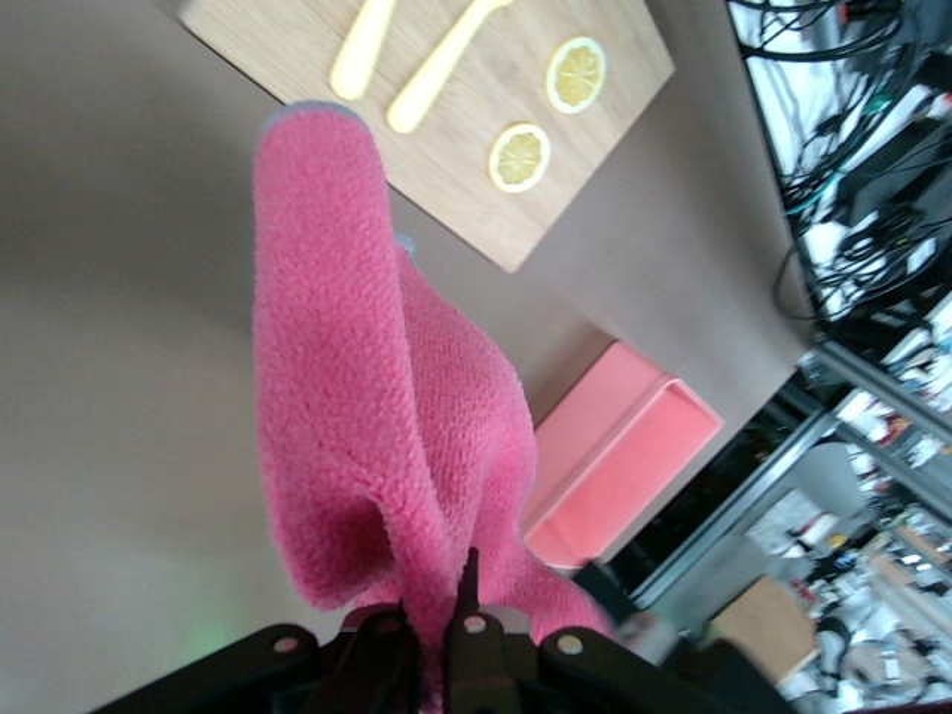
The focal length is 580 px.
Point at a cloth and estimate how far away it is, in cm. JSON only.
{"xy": [374, 374], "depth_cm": 11.9}
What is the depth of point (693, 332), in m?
0.870
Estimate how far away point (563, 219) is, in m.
0.578
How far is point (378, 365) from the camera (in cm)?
12.0
